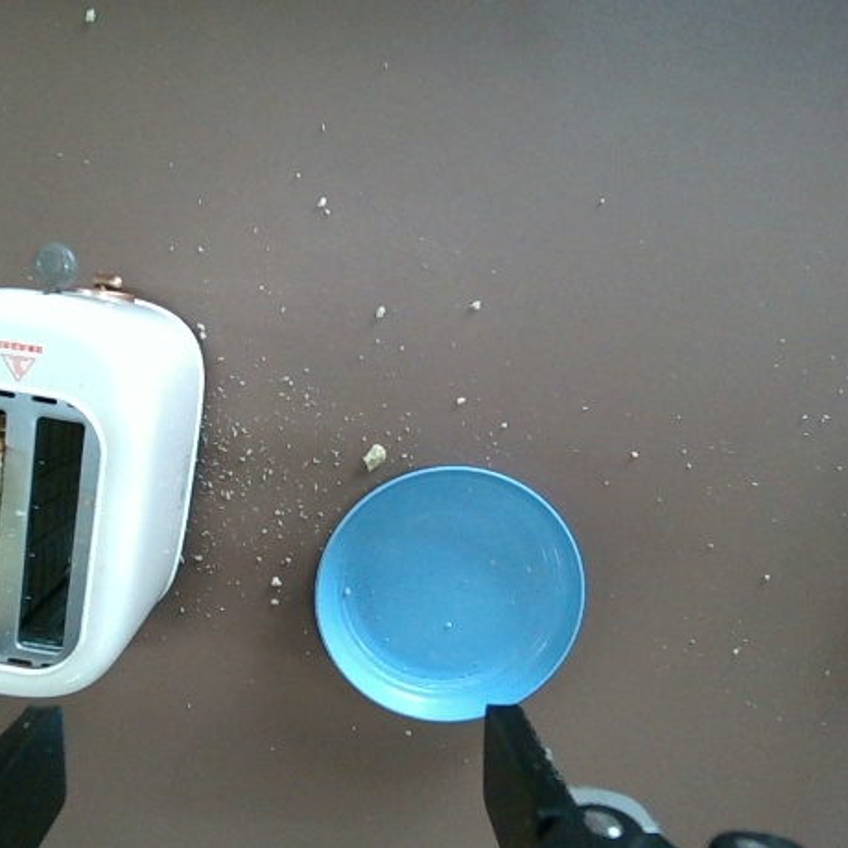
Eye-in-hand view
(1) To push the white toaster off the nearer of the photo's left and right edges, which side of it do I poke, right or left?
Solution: right
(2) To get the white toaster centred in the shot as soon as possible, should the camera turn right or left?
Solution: left
